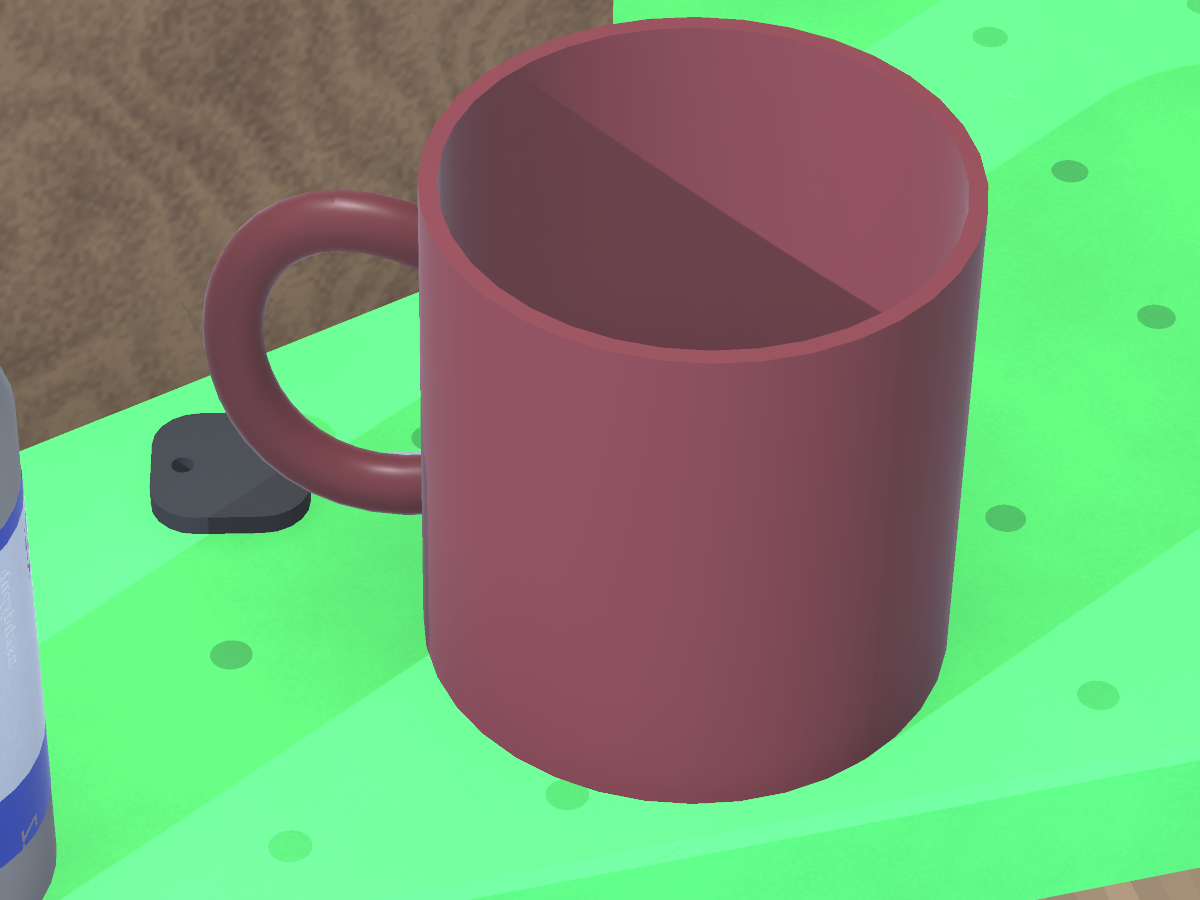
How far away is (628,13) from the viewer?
2.803 feet

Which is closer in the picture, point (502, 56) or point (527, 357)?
point (527, 357)

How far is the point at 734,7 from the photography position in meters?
0.856

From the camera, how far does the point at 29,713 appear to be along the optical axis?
64.6 cm

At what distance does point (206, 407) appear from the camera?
2.495 feet

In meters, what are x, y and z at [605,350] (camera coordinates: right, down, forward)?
(0.001, -0.015, 0.630)

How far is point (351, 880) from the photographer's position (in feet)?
2.212

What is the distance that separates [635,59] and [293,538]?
0.345 feet

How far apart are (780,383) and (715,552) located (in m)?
0.034

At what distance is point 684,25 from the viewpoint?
69.3cm

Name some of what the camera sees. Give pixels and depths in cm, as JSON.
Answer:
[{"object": "mug", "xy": [653, 483], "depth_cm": 64.4}]

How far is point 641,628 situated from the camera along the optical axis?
664 millimetres

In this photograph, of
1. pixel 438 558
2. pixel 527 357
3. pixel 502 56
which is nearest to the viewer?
pixel 527 357

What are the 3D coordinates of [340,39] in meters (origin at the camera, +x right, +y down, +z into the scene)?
(-0.045, -0.071, 0.739)

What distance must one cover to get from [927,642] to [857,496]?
0.050m

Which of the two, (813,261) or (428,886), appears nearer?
(428,886)

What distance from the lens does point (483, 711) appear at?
696mm
